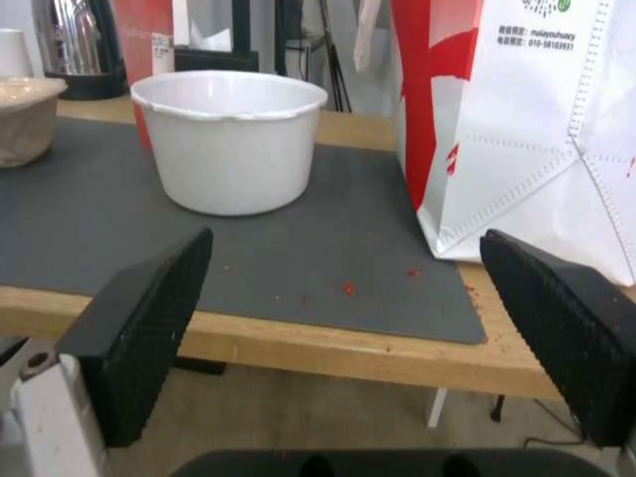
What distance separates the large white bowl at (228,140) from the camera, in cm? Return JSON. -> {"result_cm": 31.7}
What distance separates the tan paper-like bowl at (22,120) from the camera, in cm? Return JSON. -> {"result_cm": 39.6}
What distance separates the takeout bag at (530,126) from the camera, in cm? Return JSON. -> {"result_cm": 27.2}
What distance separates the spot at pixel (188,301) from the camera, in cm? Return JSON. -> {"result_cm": 10.1}
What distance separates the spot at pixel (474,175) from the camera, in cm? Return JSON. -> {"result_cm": 29.4}
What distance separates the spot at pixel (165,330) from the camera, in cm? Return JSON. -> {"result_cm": 8.7}
